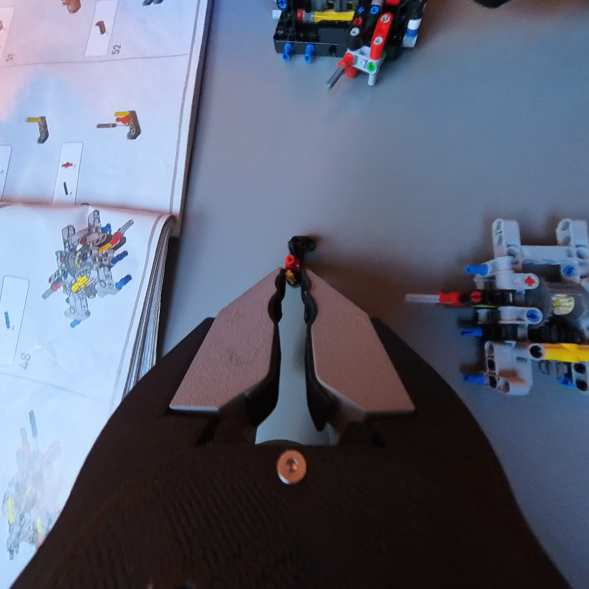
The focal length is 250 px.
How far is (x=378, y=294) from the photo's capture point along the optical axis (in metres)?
0.15

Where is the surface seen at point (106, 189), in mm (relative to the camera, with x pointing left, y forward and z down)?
(132, 173, -74)

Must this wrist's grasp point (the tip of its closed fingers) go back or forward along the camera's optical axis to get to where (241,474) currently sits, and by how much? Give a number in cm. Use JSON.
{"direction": "back", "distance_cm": 10.3}

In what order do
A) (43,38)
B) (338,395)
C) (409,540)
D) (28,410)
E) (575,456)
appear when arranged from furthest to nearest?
(43,38) > (28,410) > (575,456) > (338,395) > (409,540)

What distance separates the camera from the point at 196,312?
6.23 inches

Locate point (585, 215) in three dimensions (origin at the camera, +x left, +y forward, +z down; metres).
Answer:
(-0.167, 0.142, -0.045)

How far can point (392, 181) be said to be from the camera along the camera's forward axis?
0.517 ft

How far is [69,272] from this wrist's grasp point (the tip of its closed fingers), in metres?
0.14

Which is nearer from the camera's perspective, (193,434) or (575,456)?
(193,434)

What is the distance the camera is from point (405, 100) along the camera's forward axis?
6.48 inches

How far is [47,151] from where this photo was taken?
18.3 cm

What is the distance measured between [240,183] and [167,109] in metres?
0.08

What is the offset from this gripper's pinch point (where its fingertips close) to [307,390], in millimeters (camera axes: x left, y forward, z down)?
(-5, -72, 46)

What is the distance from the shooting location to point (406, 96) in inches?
6.49

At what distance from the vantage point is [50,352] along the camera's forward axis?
15.2 centimetres

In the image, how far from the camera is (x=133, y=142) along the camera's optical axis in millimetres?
177

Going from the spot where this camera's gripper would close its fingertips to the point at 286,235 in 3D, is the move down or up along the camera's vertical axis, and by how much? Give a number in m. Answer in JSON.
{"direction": "up", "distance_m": 0.023}

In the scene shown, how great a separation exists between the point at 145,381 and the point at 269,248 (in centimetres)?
10.8

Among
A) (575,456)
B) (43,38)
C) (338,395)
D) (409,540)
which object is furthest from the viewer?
(43,38)

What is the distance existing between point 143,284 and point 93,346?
0.159 ft

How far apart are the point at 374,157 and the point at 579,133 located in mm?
121

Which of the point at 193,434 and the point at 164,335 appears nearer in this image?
the point at 193,434

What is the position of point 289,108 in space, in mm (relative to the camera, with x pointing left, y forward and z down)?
(4, 173, -131)

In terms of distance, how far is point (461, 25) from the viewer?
0.17m

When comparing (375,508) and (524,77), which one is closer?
(375,508)

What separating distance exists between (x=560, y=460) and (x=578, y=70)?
0.756 feet

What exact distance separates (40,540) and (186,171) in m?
0.24
